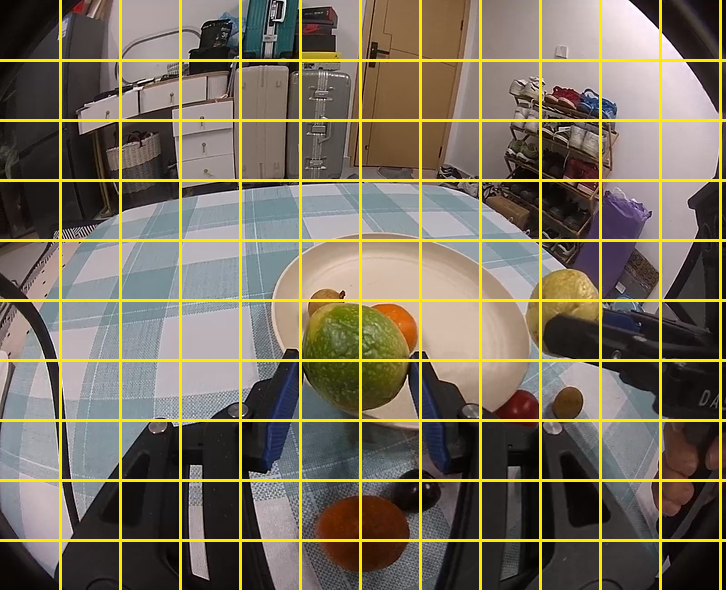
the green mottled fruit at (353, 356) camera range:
4.0 inches
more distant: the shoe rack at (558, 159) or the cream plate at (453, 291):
The shoe rack
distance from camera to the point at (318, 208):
14.8 inches
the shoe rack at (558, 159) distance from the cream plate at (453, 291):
73.4 inches
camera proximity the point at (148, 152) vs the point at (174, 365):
The point at (174, 365)
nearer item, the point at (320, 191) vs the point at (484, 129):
The point at (320, 191)
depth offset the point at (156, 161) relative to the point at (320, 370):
46.3 inches
